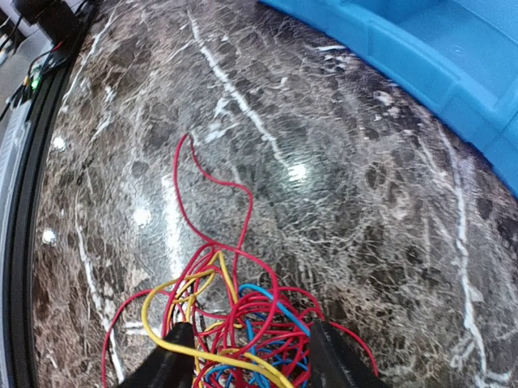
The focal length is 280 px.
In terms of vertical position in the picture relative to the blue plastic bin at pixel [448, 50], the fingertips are further down.
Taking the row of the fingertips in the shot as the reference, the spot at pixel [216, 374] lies below it.
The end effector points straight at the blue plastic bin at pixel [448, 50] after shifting 18.8 centimetres right and 12.8 centimetres up.
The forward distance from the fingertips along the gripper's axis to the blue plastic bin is 17.4 centimetres.
